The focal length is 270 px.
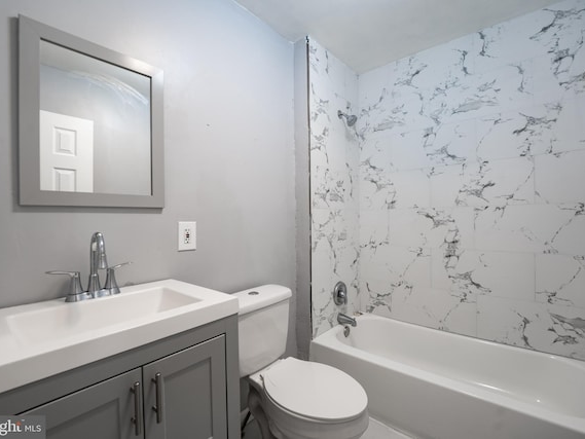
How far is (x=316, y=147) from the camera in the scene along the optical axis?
6.17ft

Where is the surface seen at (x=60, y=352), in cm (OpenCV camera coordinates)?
(-51, 29, 63)

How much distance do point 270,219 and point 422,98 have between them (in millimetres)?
1441

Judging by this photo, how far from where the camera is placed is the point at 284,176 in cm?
185

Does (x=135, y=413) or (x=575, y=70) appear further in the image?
(x=575, y=70)

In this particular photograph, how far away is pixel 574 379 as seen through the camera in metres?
1.43

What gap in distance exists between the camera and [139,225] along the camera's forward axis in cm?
121

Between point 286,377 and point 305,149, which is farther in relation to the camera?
point 305,149

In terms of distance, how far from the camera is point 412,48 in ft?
6.47

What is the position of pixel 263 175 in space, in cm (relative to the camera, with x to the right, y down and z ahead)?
(-18, -28, 172)

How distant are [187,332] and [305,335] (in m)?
1.18

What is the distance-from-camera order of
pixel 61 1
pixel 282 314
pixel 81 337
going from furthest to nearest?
pixel 282 314 > pixel 61 1 > pixel 81 337

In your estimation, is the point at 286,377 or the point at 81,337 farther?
the point at 286,377

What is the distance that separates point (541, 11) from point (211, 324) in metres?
2.43

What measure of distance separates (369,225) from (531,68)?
142 centimetres

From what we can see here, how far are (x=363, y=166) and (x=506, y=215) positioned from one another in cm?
107

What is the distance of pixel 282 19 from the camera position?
169 cm

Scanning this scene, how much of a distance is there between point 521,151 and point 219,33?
1897mm

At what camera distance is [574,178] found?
1.48 m

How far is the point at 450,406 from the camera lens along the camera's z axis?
1.35m

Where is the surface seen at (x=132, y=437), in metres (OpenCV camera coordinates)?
(-0.43, 0.59, 0.76)

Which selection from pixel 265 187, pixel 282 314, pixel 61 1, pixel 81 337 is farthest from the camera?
pixel 265 187

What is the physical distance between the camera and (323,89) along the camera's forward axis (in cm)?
196
